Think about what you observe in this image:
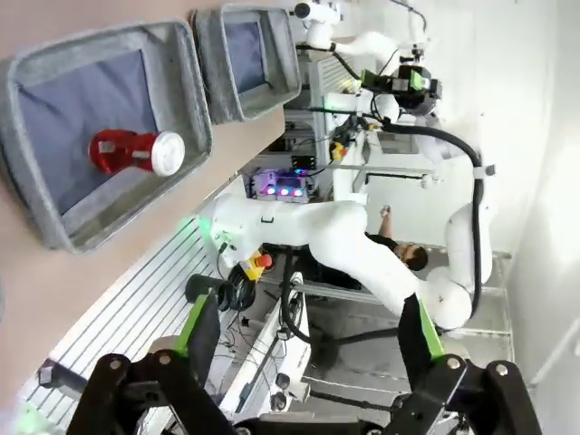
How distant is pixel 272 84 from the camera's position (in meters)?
0.764

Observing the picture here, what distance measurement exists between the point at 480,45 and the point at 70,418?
3605 mm

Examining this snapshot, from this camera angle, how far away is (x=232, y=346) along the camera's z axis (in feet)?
3.504

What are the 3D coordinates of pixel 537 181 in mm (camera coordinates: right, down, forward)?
(2566, -421, 2793)

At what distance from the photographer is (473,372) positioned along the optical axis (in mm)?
90

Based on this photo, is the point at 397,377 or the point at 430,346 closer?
the point at 430,346

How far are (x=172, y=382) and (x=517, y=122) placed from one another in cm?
357.8

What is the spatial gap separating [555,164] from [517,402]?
3.354m

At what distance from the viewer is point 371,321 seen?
3.180m

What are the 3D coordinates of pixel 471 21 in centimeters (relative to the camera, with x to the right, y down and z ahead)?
(165.8, -188.0, 236.2)

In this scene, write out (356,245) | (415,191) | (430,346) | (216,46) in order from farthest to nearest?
(415,191) → (356,245) → (216,46) → (430,346)

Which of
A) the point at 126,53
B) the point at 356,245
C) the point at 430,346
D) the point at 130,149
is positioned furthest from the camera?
the point at 356,245

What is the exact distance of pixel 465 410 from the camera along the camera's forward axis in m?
0.086

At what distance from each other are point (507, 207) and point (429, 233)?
3.296 ft

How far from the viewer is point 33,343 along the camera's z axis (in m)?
0.286

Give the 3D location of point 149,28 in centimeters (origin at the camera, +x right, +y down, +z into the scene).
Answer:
(-20.3, -26.8, 37.1)

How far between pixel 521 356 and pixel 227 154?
3.340 m

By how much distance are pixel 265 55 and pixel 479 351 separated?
3.156 metres

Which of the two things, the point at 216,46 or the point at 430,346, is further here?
the point at 216,46

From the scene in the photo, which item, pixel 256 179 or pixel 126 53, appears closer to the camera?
pixel 126 53

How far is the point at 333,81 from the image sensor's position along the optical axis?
6.309ft

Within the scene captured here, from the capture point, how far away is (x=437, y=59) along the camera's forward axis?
2711 mm

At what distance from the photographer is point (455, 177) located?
3.226 metres
